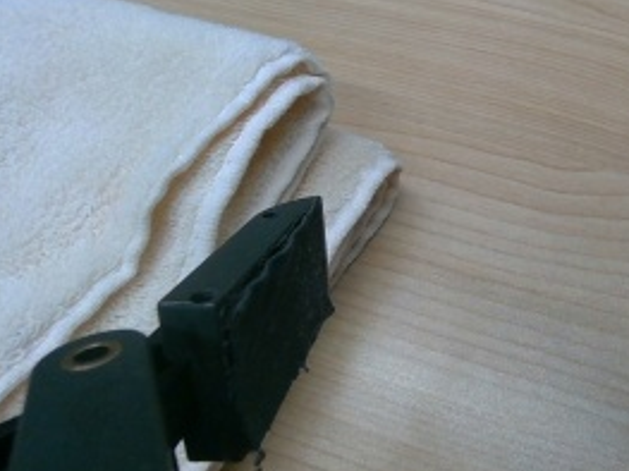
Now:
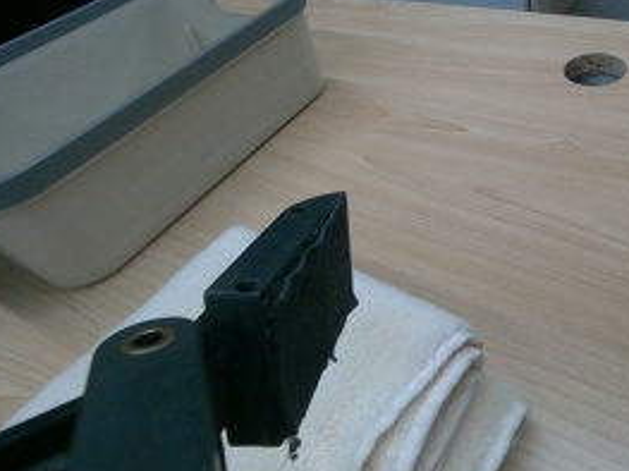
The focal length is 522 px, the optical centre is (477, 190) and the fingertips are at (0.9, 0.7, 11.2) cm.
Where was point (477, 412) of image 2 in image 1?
[327, 165]
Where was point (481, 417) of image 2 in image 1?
[333, 170]
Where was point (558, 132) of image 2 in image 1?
out of view
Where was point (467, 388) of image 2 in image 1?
[312, 130]
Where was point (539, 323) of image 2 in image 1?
[422, 95]
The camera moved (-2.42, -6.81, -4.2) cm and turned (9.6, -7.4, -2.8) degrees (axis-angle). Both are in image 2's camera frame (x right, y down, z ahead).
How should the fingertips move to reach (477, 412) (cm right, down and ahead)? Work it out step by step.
Same point in image 1: (327, 165)
Lens distortion: small
Corrected for the turn = (327, 165) rotated by (-9.6, 7.4, 2.8) degrees = (397, 247)
Shift in y = 247 − 412 = -165 px
Pixels from centre = 247 − 190 = 57 px
Depth = (focal length × move down − pixels from centre × move ahead) / shift = (522 × (-6.81) − 57 × (-4.2)) / (-165) = (-3554.82 − (-239.4)) / (-165) = -3315.42 / (-165) = 20.1 cm
Right of the camera = (x − centre x) × depth / focal length = (477 − 477) × 20.1 / 522 = 0.0 cm
Down from the camera = (y − centre y) × depth / focal length = (412 − 190) × 20.1 / 522 = 8.5 cm
From the fingertips = (right, down, depth) − fingertips = (0.0, 8.5, 20.1) − (0.9, 0.7, 11.2) = (-0.9, 7.8, 8.9) cm
Would closing now pinch that exact spot? no
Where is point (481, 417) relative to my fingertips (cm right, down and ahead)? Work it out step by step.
Same point in image 1: (333, 170)
Lens distortion: small
Corrected for the turn = (333, 170) rotated by (-9.6, 7.4, 2.8) degrees = (402, 252)
Shift in y = 252 − 417 = -165 px
Pixels from centre = 252 − 190 = 62 px
Depth = (focal length × move down − pixels from centre × move ahead) / shift = (522 × (-6.81) − 62 × (-4.2)) / (-165) = (-3554.82 − (-260.4)) / (-165) = -3294.42 / (-165) = 20.0 cm
Right of the camera = (x − centre x) × depth / focal length = (481 − 477) × 20.0 / 522 = 0.2 cm
Down from the camera = (y − centre y) × depth / focal length = (417 − 190) × 20.0 / 522 = 8.7 cm
From the fingertips = (right, down, depth) − fingertips = (0.2, 8.7, 20.0) − (0.9, 0.7, 11.2) = (-0.7, 8.0, 8.8) cm
Would closing now pinch that exact spot? no
